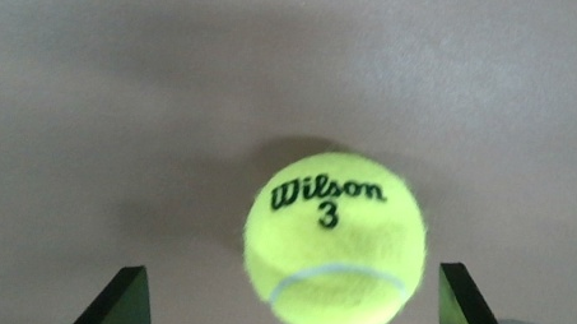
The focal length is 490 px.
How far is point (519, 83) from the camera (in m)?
0.217
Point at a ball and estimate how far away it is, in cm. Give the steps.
Pixel: (336, 226)
Edge pixels: (245, 246), (426, 246)
Apparent size = 426 - 245 = 181 px
Real size: about 6.4 cm
Depth = focal length * real size / apparent size = 490 * 6.4 / 181 = 17.3 cm
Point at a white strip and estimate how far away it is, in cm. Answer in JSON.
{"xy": [339, 267], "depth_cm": 15.8}
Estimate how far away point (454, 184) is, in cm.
22.1
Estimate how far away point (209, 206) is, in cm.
21.9
